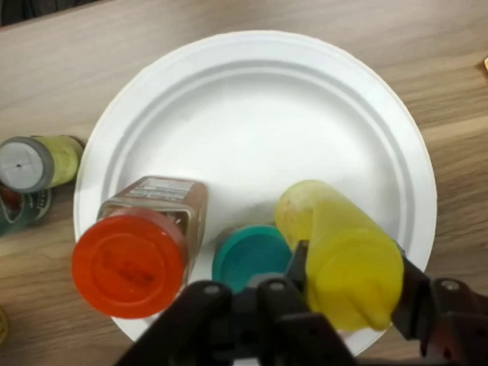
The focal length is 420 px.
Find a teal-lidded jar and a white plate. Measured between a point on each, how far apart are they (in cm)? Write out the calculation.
Teal-lidded jar: at (253, 252), depth ~ 22.4 cm
White plate: at (258, 112), depth ~ 25.5 cm
Difference in the image plane ~ 8.2 cm
Depth difference = 25.5 - 22.4 = 3.1 cm
Distance = sqrt(difference in the image plane**2 + depth difference**2) = sqrt(8.2**2 + 3.1**2) = 8.8 cm
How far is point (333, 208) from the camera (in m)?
0.16
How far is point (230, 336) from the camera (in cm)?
11.5
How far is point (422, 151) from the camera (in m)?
0.25
